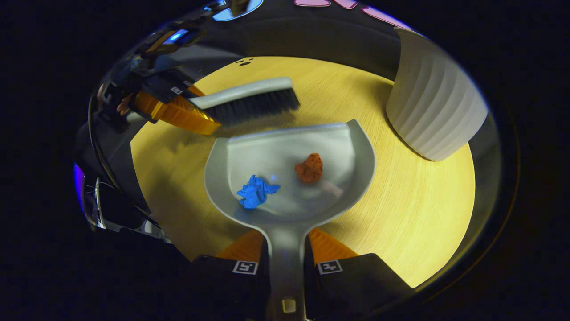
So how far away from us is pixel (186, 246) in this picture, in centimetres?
14.5 centimetres
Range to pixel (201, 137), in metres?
0.240 metres
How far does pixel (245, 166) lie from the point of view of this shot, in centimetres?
18.5 centimetres
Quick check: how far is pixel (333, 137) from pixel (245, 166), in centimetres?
12.6 centimetres
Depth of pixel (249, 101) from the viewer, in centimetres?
15.2 centimetres
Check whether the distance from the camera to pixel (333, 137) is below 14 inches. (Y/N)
Y
